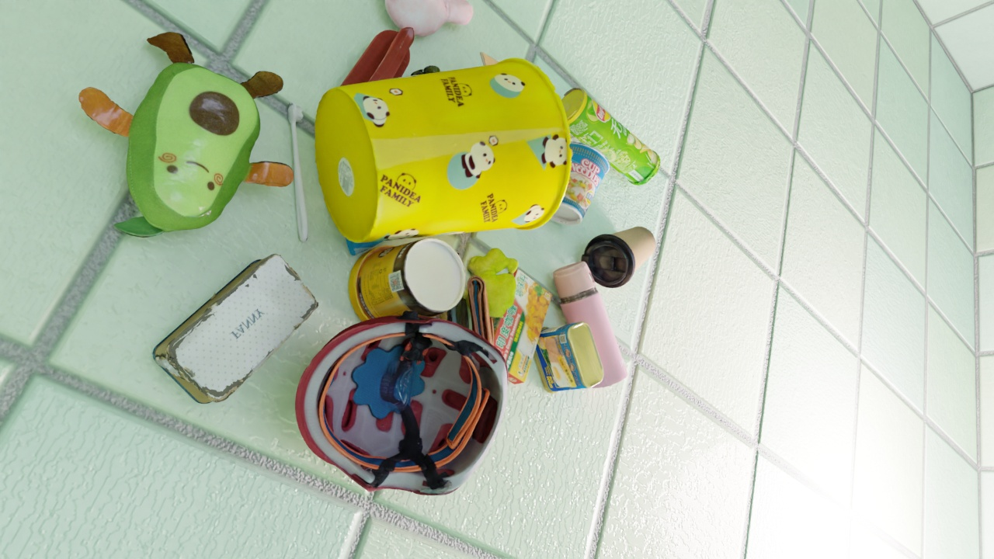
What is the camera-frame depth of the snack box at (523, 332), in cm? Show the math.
Edge pixels: (540, 284), (509, 379)
Real size parallel to the image plane ≈ 15.0 cm
Size in pixels = √((540 - 509)² + (379 - 284)²) = 100 px
Focal length ≈ 710 px
Distance from the camera = focal length · real size / size in pixels = 710 · 15.0 / 100 = 106.5 cm
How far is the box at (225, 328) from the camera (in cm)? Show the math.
Edge pixels: (179, 384), (294, 269)
Real size parallel to the image plane ≈ 18.0 cm
Size in pixels = √((294 - 179)² + (384 - 269)²) = 163 px
Distance from the camera = focal length · real size / size in pixels = 710 · 18.0 / 163 = 78.4 cm
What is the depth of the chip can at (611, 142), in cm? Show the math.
Edge pixels: (561, 98), (653, 177)
Real size parallel to the image plane ≈ 21.2 cm
Size in pixels = √((653 - 561)² + (177 - 98)²) = 121 px
Distance from the camera = focal length · real size / size in pixels = 710 · 21.2 / 121 = 124.4 cm
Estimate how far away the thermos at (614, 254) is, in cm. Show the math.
Edge pixels: (582, 255), (652, 255)
Real size parallel to the image plane ≈ 11.9 cm
Size in pixels = 652 - 582 = 70 px
Distance from the camera = focal length · real size / size in pixels = 710 · 11.9 / 70 = 120.7 cm
